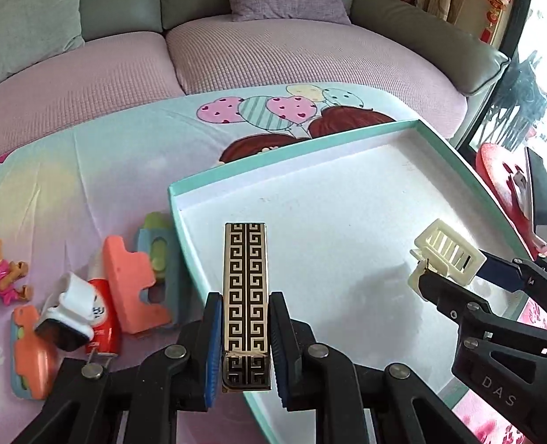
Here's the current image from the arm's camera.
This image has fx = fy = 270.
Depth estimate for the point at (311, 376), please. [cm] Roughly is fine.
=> Around 7 cm.
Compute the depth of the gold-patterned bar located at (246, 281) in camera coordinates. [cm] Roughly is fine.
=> 12 cm.
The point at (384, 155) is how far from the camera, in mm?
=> Roughly 270 mm.
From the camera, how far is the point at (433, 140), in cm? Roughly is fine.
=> Around 27 cm.
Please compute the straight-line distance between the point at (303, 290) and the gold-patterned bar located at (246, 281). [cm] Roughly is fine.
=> About 7 cm.
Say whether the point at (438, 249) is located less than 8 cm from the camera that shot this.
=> no
